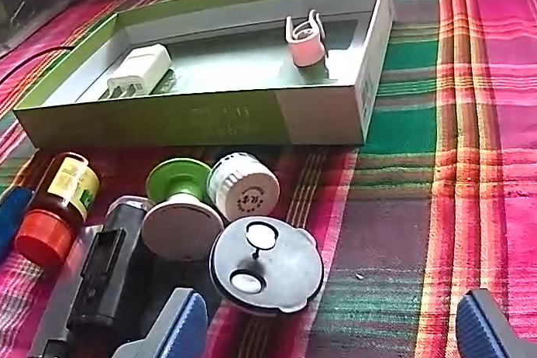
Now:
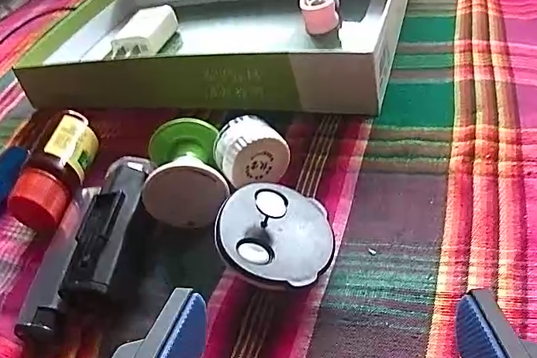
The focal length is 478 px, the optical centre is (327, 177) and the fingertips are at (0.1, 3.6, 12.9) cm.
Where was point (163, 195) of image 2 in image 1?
[161, 232]
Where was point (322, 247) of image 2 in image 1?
[312, 274]
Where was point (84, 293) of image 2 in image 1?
[90, 326]
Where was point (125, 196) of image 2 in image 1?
[125, 233]
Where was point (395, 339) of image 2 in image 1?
out of view
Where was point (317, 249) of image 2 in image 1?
[306, 276]
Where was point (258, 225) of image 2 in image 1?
[250, 256]
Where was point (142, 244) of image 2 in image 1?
[143, 278]
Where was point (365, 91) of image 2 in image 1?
[349, 122]
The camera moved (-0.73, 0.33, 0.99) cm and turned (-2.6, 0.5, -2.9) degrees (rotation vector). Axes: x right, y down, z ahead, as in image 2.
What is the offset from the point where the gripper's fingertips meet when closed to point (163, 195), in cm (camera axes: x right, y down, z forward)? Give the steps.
Match in image 1: (161, 232)
Lens distortion: small
With the camera's turn undone = (161, 232) rotated by (2.6, -0.5, 2.9) degrees = (155, 202)
Disparity in x = 155 − 163 = -8 px, too small to triangulate
Estimated depth ≈ 17.5 cm
Right of the camera ≈ -6.2 cm
Down from the camera ≈ 0.7 cm
From the fingertips = (right, down, depth) − fingertips = (-6.2, 0.7, 17.5) − (0.1, 3.6, 12.9) = (-6.3, -2.9, 4.6) cm
Between the fingers? no
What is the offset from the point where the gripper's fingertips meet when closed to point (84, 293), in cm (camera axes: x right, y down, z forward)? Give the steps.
Match in image 1: (90, 326)
Lens distortion: too large to triangulate
Estimated depth ≈ 15.2 cm
Right of the camera ≈ -8.7 cm
Down from the camera ≈ 4.1 cm
From the fingertips = (right, down, depth) − fingertips = (-8.7, 4.1, 15.2) − (0.1, 3.6, 12.9) = (-8.8, 0.5, 2.3) cm
Between the fingers? no
